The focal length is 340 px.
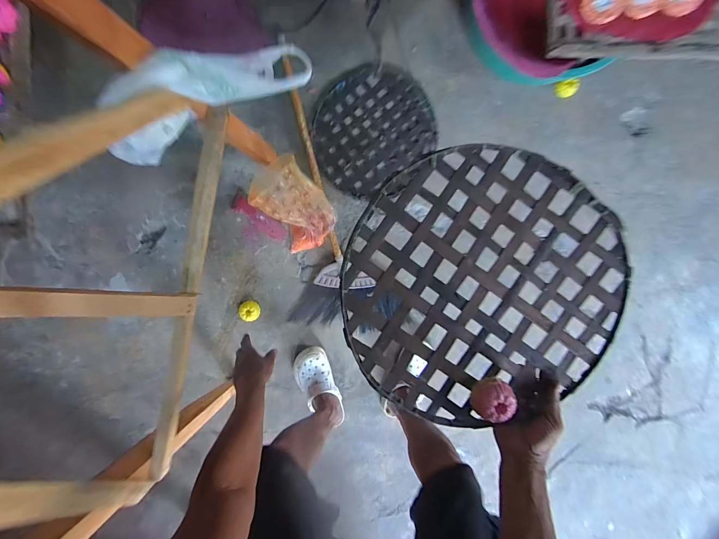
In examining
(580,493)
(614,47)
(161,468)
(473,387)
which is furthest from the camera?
(580,493)

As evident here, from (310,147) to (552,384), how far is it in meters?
0.806

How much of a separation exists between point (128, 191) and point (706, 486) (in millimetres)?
1894

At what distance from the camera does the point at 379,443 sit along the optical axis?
3.334 feet

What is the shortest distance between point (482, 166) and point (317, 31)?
75.8 centimetres

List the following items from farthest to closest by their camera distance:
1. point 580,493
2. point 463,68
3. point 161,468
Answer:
point 580,493
point 463,68
point 161,468

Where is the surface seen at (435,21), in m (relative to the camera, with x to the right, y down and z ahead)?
(0.213, -0.697, 0.952)

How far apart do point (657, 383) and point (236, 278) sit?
1293 millimetres

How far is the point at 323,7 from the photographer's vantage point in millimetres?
916

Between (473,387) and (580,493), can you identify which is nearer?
(473,387)

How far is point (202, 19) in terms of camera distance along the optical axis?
0.903m

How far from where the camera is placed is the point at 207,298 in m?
0.984

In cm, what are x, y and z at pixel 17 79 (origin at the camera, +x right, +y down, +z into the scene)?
(-71.7, -39.7, 70.9)

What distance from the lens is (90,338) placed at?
3.288 feet

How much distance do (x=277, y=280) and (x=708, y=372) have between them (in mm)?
1313

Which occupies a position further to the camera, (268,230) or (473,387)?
(268,230)

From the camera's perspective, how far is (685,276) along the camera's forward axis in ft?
3.278

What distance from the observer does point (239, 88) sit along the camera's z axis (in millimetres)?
446

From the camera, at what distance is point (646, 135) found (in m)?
0.977

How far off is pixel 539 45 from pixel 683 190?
623 millimetres

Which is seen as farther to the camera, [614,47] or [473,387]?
[614,47]

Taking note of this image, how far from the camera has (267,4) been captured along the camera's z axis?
88.9cm

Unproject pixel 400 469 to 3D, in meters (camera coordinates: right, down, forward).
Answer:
(0.121, 0.586, 0.990)
